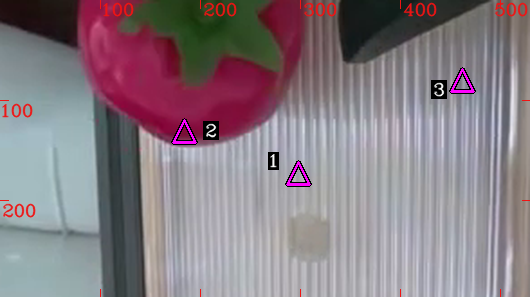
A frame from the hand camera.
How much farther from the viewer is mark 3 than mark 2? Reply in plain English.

By about 1.3 inches.

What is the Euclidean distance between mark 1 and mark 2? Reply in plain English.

About 2.6 inches, straight-line.

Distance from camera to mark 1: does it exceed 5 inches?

yes

